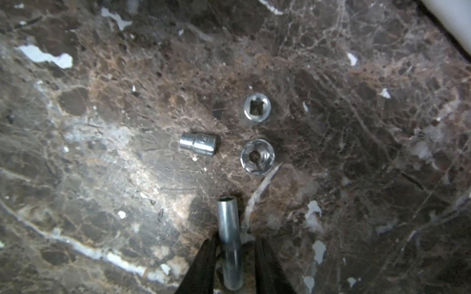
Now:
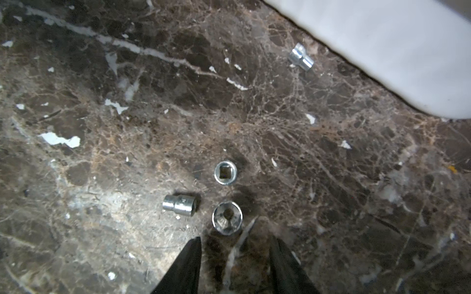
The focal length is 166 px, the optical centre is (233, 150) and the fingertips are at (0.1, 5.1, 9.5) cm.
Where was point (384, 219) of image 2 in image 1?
[410, 175]
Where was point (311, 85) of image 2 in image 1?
[358, 18]
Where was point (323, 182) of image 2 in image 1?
[355, 133]
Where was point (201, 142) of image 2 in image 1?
[223, 75]
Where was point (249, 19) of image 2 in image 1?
out of view
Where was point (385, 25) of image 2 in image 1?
out of view
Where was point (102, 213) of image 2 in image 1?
[106, 148]
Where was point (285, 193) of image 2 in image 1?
[314, 141]
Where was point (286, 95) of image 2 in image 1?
[328, 26]
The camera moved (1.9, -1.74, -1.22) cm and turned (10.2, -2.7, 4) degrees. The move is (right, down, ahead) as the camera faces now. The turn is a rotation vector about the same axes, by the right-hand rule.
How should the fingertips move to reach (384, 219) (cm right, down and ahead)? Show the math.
Match in image 1: (410, 175)
Lens distortion: small
Without the rotation = (410, 175) rotated by (-10.2, 2.7, -4) degrees = (438, 194)
Shift in x = 438 - 384 = 54 px
Pixels from centre = 438 - 233 = 205 px
Depth = (focal length * move right - pixels from centre * move ahead) / shift = (166 * 1.9 - 205 * (-1.22)) / 54 = (315.4 - (-250.1)) / 54 = 565.5 / 54 = 10.5 cm
Right of the camera ≈ 9.6 cm
Down from the camera ≈ 4.1 cm
From the fingertips = (right, down, depth) - fingertips = (9.6, 4.1, 10.5) - (0.1, 5.1, 9.5) = (9.5, -1.0, 1.0) cm
Is that point where the fingertips would close? no
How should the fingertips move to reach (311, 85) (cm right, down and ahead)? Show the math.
Match in image 1: (358, 18)
Lens distortion: small
Without the rotation = (358, 18) rotated by (-10.2, 2.7, -4) degrees = (347, 50)
Shift in x = 347 - 311 = 36 px
Pixels from centre = 347 - 233 = 114 px
Depth = (focal length * move right - pixels from centre * move ahead) / shift = (166 * 1.9 - 114 * (-1.22)) / 36 = (315.4 - (-139.08)) / 36 = 454.48 / 36 = 12.6 cm
Right of the camera ≈ 6.0 cm
Down from the camera ≈ -4.6 cm
From the fingertips = (right, down, depth) - fingertips = (6.0, -4.6, 12.6) - (0.1, 5.1, 9.5) = (5.9, -9.7, 3.1) cm
Is that point where the fingertips would close? no
